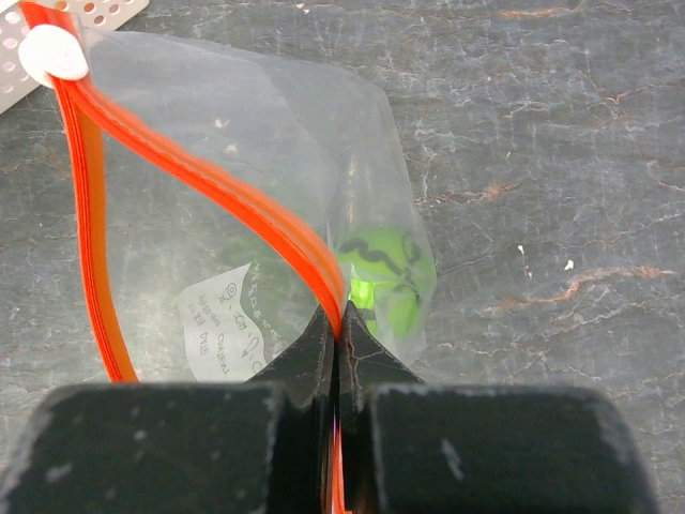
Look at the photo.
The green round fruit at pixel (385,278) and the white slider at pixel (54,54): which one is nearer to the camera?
the white slider
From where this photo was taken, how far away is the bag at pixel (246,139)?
36 centimeters
